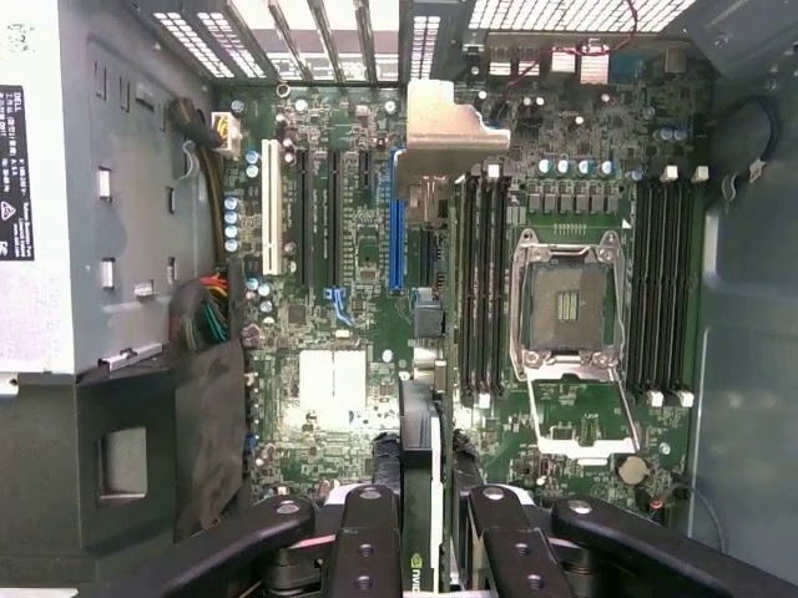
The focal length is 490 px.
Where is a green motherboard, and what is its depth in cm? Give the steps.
Location: (337, 385)
Edges: (245, 302), (697, 280)
Size in pixels = √((697 - 245)² + (302 - 280)²) = 453 px
Physical size ≈ 30.5 cm
Distance from the camera = focal length × physical size / size in pixels = 490 × 30.5 / 453 = 33.0 cm
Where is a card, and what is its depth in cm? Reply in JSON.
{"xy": [424, 411], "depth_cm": 14.7}
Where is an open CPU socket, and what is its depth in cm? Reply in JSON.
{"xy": [571, 305], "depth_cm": 33.1}
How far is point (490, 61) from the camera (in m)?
0.303
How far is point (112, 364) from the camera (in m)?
0.209
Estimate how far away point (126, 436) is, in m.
0.205
